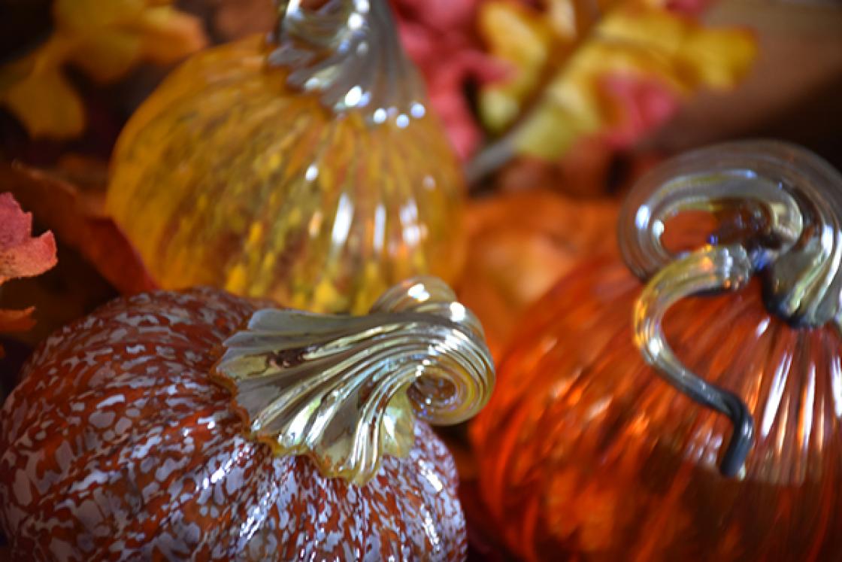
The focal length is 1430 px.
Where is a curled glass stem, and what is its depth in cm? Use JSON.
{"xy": [358, 376], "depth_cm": 33.2}
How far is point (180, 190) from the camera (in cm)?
40.2
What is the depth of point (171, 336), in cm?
34.7
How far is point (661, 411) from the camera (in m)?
0.39
